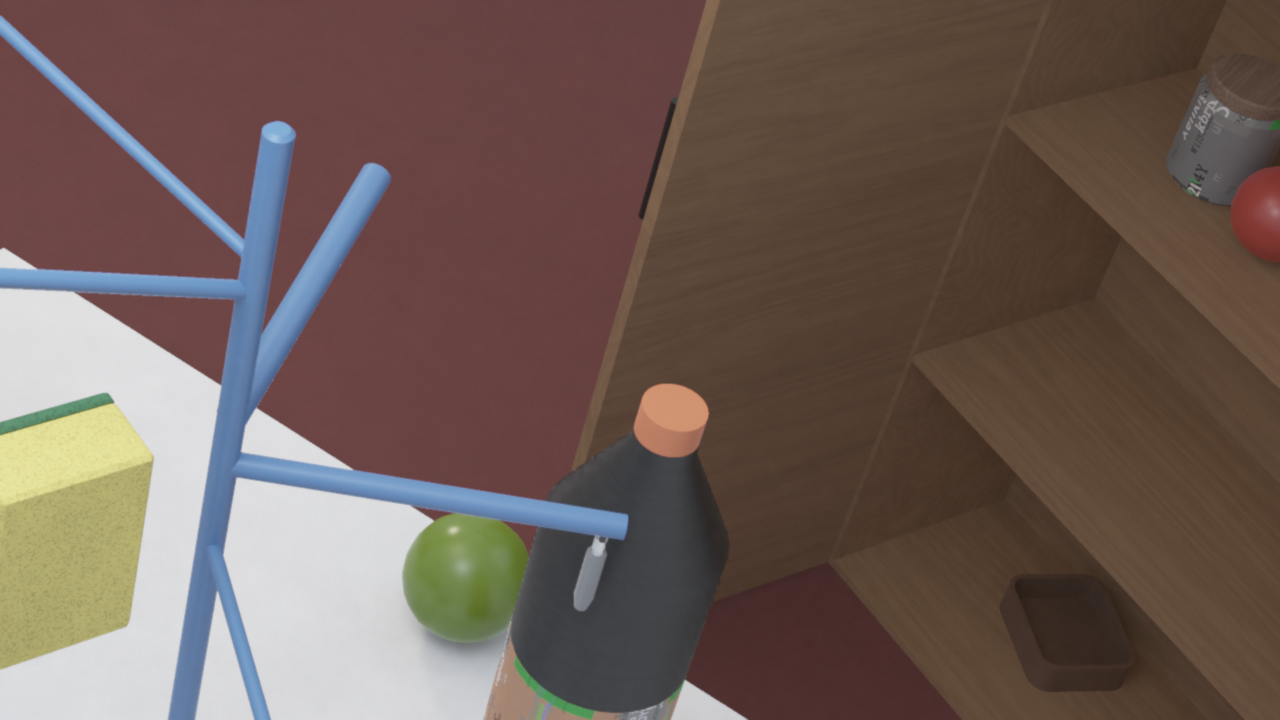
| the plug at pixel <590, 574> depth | 1.15 metres |
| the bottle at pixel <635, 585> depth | 1.18 metres |
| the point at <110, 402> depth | 1.04 metres |
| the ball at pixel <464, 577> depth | 1.41 metres |
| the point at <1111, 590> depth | 2.65 metres |
